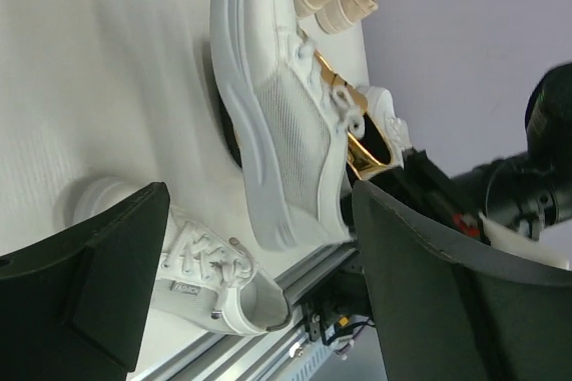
If this photo were flipped upside down, would the chunky white sneaker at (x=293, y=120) appear below the sole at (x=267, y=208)?
Answer:
yes
Compared with the chunky white sneaker, does the sole have more room between it and the photo's bottom edge?
Answer:
no
